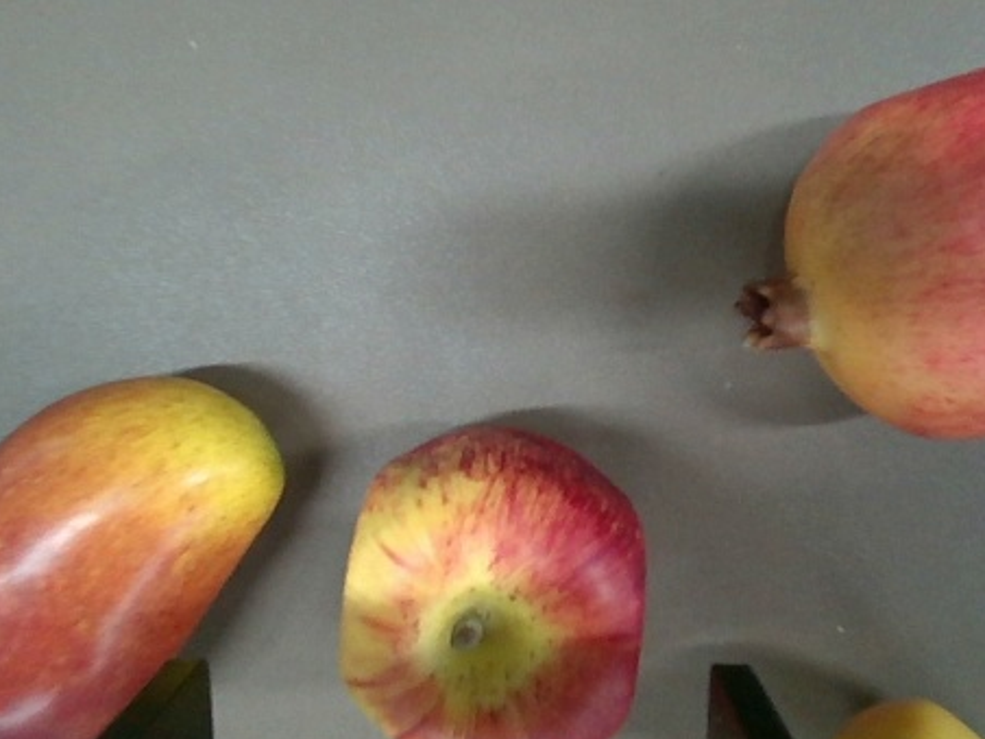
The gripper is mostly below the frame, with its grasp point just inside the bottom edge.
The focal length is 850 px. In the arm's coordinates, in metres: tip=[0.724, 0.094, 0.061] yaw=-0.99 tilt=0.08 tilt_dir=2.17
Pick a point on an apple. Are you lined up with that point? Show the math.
Apple: pixel (495, 633)
Spot straight below the gripper: (459, 710)
Offset right in the picture: about 0.007 m
Offset up in the picture: about 0.013 m
Picture right, in the arm's axes = (cos(yaw), sin(yaw)) = (cos(-0.99), sin(-0.99)) = (0.549, -0.836)
Picture up, in the arm's axes = (-sin(yaw), cos(yaw)) = (0.836, 0.549)
Move = offset right * picture right + offset up * picture up = 0.007 * (0.549, -0.836) + 0.013 * (0.836, 0.549) = (0.015, 0.001) m
Target = tip + move = (0.724, 0.094) + (0.015, 0.001) = (0.739, 0.095) m
Distance to move = sqrt(0.015^2 + 0.001^2) = 0.015 m
Lined up (within 0.02 m)? 0.015 < 0.02, so yes
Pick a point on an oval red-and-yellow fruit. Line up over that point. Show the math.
Oval red-and-yellow fruit: pixel (59, 567)
Spot straight below the gripper: (459, 710)
Offset right in the picture: about -0.087 m
Offset up in the picture: about 0.025 m
Picture right, in the arm's axes = (cos(yaw), sin(yaw)) = (cos(-0.99), sin(-0.99)) = (0.549, -0.836)
Picture up, in the arm's axes = (-sin(yaw), cos(yaw)) = (0.836, 0.549)
Move = offset right * picture right + offset up * picture up = -0.087 * (0.549, -0.836) + 0.025 * (0.836, 0.549) = (-0.027, 0.086) m
Target = tip + move = (0.724, 0.094) + (-0.027, 0.086) = (0.697, 0.180) m
Distance to move = sqrt((-0.027)^2 + 0.086^2) = 0.090 m
Lined up before the move (within 0.02 m)? 0.090 >= 0.02, so no
